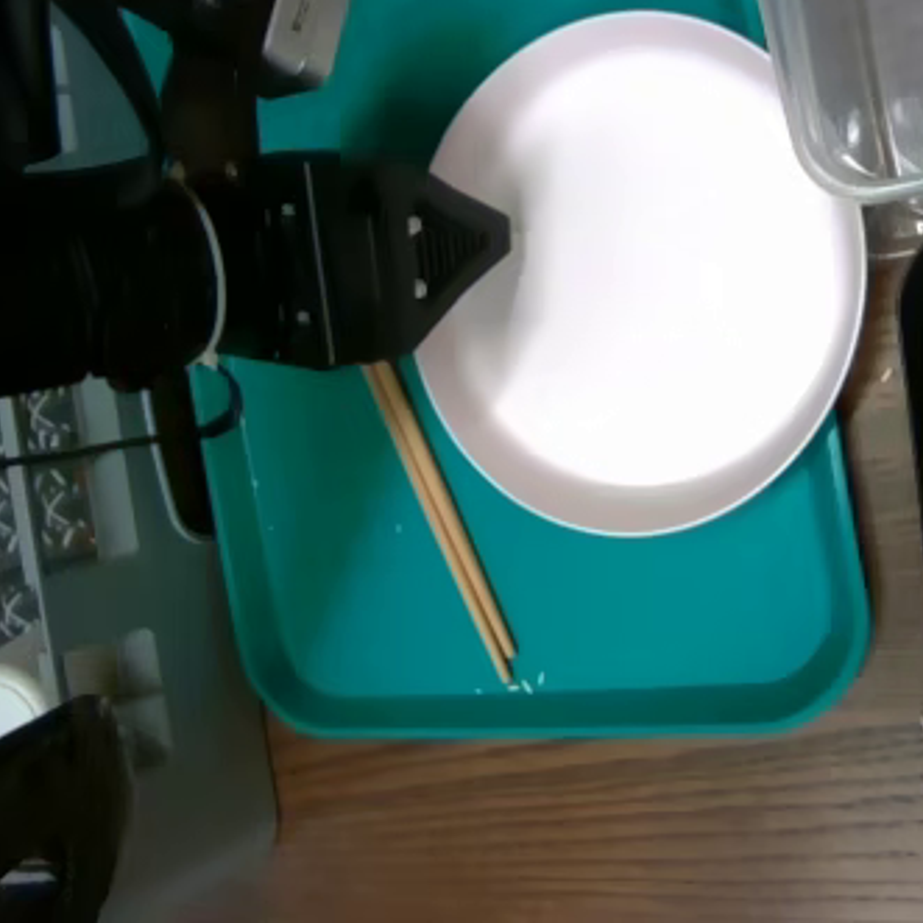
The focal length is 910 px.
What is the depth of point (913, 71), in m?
0.296
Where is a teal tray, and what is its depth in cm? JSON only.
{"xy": [690, 631], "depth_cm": 35.1}
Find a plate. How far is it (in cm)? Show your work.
Location: (634, 363)
Edges: (622, 535), (667, 15)
Span in the image = sqrt((667 - 622)^2 + (535 - 15)^2) = 522 px
Real span ≈ 19.2 cm
Depth = focal length * real span / span in the image = 910 * 19.2 / 522 = 33.5 cm
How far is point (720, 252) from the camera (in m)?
0.331
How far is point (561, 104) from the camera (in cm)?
35.5
